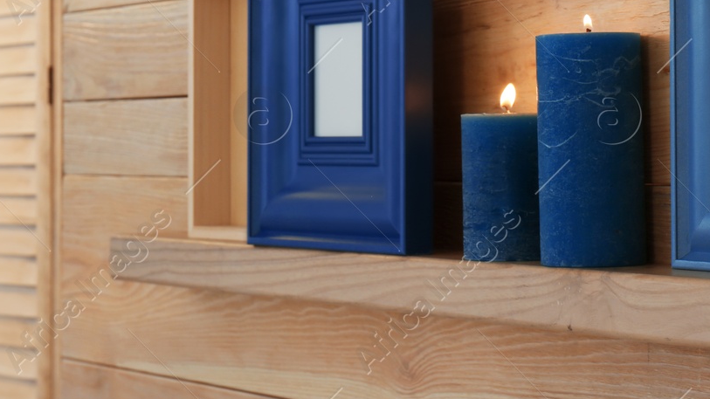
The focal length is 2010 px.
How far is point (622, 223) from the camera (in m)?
1.202
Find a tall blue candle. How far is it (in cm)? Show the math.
Location: (591, 150)
Edge pixels: (586, 16), (595, 264)
Apparent span = √((595 - 586)² + (264 - 16)²) = 248 px
True span ≈ 14.9 cm
Distance = focal length · true span / apparent span = 2010 · 14.9 / 248 = 120.8 cm
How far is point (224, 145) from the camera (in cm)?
158.1
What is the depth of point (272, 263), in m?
1.391
